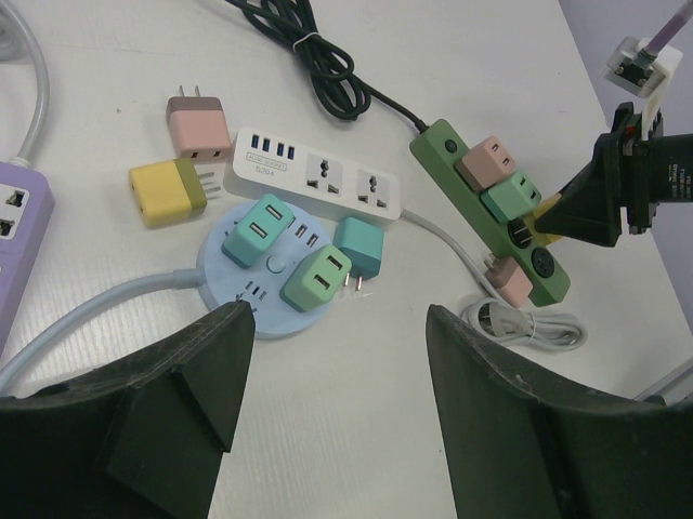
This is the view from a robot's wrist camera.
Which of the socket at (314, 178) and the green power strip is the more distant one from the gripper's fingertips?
green power strip
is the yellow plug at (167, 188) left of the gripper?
yes
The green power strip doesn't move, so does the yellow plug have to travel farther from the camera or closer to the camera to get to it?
farther
